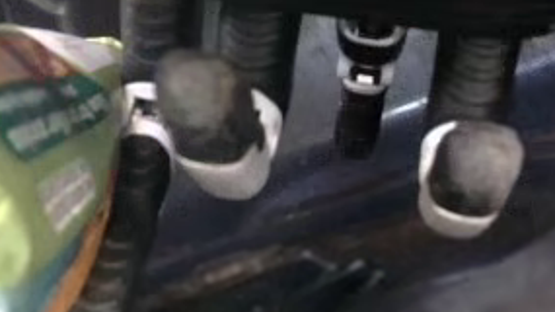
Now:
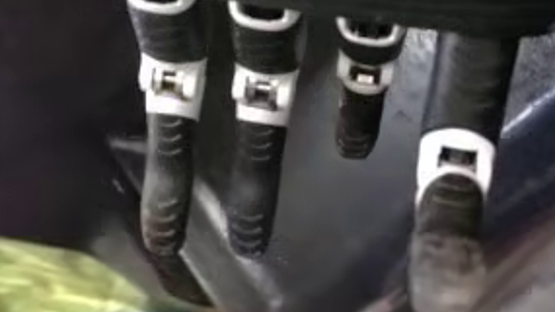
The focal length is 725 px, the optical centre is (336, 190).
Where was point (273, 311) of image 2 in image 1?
hidden
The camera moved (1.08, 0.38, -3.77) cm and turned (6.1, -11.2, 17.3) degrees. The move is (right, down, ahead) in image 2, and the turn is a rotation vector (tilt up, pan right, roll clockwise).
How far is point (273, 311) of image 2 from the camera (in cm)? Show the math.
In image 1: hidden, so can't triangulate
Depth by eye ≈ 39.2 cm
